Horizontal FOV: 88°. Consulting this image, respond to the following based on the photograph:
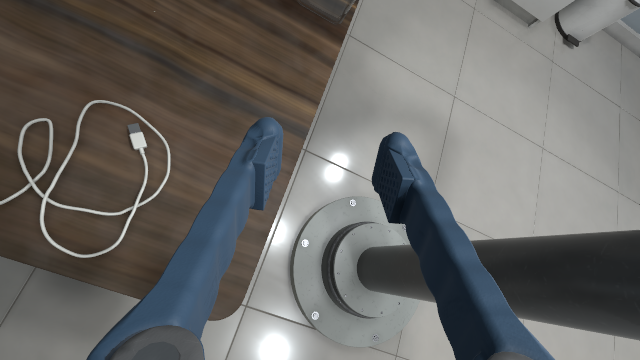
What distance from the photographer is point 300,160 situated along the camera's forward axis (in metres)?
1.291

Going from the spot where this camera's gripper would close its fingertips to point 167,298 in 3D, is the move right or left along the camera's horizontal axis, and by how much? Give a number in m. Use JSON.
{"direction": "left", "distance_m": 0.041}

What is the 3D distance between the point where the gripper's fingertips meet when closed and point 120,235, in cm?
31.5

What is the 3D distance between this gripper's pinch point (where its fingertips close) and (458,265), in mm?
91

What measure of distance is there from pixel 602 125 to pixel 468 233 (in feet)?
4.296

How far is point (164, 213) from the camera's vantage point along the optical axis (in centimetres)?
40.1

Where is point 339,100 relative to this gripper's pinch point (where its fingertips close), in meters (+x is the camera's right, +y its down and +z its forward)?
(0.078, -0.324, 1.237)

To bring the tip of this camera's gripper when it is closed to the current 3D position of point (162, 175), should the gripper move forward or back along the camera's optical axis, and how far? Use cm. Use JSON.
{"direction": "forward", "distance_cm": 23.3}

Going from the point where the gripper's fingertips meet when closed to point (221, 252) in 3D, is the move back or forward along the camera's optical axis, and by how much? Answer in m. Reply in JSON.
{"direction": "back", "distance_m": 0.071}

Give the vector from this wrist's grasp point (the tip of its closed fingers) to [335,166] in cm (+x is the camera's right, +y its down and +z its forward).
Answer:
(5.7, -4.1, 116.2)

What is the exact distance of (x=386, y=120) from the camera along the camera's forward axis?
147.5 cm

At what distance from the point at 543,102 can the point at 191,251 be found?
225.2 cm

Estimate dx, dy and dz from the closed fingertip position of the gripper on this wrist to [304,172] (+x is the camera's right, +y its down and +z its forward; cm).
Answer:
(-6.5, -1.6, 111.0)

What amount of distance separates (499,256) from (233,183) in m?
0.626

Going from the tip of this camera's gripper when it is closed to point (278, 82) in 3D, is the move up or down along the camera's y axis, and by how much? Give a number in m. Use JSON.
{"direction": "up", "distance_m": 0.130}

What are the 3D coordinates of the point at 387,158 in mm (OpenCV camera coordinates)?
(32, -10, 160)

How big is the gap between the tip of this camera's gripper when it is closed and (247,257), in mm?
288

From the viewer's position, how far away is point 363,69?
1.492 metres

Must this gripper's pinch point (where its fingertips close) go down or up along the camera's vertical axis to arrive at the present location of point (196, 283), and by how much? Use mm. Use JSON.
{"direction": "down", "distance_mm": 40}

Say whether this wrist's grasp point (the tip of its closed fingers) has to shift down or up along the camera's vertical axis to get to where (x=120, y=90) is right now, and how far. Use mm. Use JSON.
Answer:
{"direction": "up", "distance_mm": 98}
